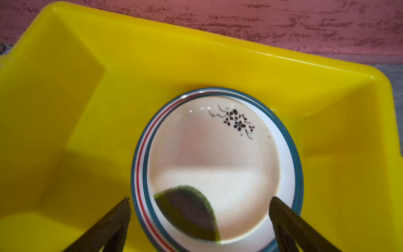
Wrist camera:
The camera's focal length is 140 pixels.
The side of the gripper that the plate at (218, 163) is on is the right.
The remaining forward travel before the fingers are even with the bin at (196, 61) is 12.8 cm.
The up/down offset of the bin at (196, 61) from the tool axis, in the tool frame, is 7.5 cm up.
Along the gripper's pointing direction, the plate at (218, 163) lies ahead of the fingertips by 8.2 cm.
